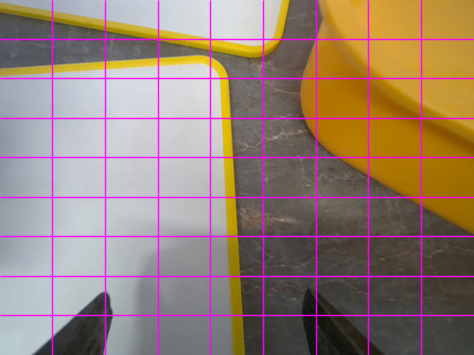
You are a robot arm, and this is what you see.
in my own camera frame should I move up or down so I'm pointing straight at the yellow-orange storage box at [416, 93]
Up

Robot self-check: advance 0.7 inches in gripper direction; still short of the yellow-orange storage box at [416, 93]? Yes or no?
No

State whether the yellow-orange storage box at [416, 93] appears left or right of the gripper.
Right

